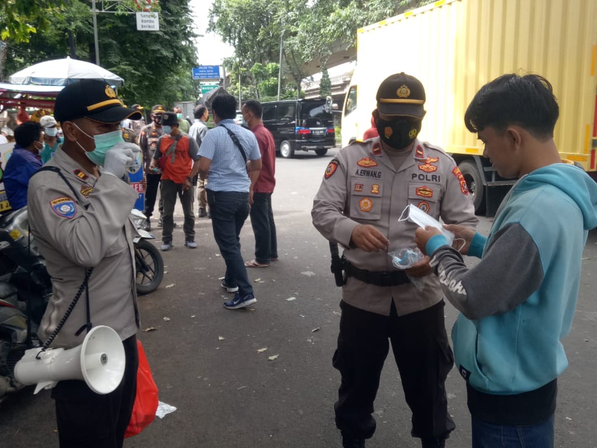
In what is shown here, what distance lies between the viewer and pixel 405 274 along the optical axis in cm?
253

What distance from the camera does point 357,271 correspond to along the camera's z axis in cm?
263

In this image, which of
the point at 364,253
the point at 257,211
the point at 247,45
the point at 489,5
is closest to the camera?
the point at 364,253

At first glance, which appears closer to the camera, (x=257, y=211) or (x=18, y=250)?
(x=18, y=250)

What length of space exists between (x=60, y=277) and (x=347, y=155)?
141cm

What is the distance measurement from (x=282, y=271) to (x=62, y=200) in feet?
15.6

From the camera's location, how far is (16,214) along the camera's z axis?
4.20 meters

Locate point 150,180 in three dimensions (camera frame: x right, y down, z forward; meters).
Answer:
(-2.24, -0.66, 8.41)

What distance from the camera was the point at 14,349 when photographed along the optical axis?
3428 mm

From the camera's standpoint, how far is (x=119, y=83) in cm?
1102

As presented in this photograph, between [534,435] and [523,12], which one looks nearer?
[534,435]

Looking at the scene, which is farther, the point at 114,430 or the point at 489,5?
the point at 489,5

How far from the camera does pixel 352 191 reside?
268cm

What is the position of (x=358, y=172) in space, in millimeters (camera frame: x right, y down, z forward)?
(296, -255, 2674)

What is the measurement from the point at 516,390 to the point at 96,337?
1427 mm

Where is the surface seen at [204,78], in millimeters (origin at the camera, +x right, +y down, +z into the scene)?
(-6156, -9598, 36461)

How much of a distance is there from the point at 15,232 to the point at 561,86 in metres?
6.72

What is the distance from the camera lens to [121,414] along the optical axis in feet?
7.61

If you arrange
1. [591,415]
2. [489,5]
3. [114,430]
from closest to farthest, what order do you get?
[114,430] < [591,415] < [489,5]

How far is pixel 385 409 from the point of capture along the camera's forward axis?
3447 millimetres

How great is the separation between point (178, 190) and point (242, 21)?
40894 millimetres

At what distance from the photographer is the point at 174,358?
4381mm

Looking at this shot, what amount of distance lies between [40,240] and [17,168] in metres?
3.61
